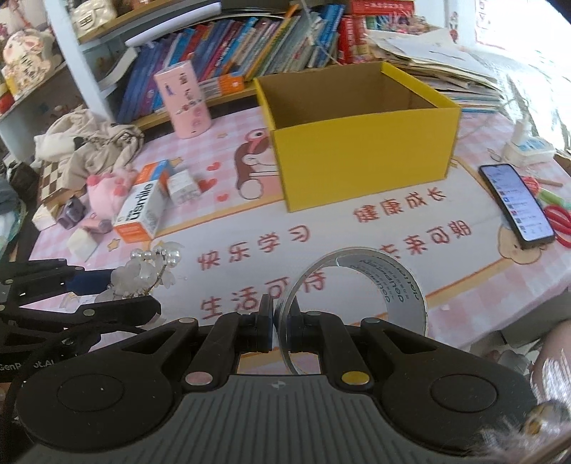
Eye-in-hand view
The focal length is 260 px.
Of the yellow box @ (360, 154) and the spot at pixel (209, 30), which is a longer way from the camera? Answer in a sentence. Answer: The spot at pixel (209, 30) is farther.
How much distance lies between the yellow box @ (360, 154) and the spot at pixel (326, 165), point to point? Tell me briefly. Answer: Estimated: 4.2 cm.
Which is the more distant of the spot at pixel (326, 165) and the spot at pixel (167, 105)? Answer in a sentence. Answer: I think the spot at pixel (167, 105).
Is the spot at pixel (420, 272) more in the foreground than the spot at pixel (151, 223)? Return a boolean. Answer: True
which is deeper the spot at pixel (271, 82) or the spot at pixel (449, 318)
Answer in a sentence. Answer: The spot at pixel (271, 82) sits farther back.
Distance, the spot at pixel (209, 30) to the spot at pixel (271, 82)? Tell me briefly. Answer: Roughly 30.2 cm in a straight line.
